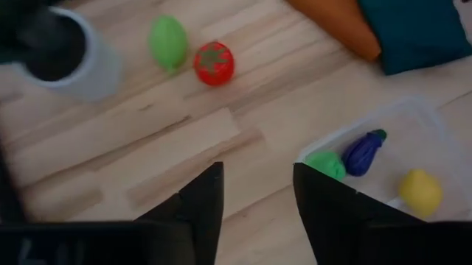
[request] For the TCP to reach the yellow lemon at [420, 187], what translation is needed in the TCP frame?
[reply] 21.0 cm right / 10.1 cm down / 14.9 cm forward
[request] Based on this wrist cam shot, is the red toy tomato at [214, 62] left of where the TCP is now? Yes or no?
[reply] yes
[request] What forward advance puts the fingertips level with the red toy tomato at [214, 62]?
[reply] 21.0 cm
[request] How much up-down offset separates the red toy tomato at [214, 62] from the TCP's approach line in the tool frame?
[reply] 3.8 cm up
